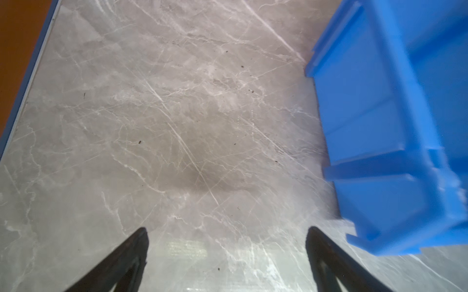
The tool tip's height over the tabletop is 9.9 centimetres.
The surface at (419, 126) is 11.1 centimetres above the tabletop.
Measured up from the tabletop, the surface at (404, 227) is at 8.9 centimetres.
